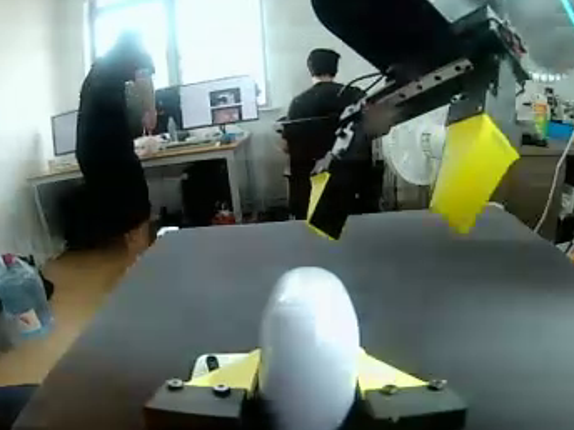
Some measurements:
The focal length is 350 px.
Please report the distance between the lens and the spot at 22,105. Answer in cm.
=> 209.8 cm
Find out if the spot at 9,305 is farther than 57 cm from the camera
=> yes
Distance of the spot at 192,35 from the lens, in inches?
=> 102.0 in
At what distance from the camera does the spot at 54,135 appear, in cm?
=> 236.1 cm
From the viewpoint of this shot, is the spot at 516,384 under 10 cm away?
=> no
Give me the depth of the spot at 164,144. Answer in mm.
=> 2250 mm
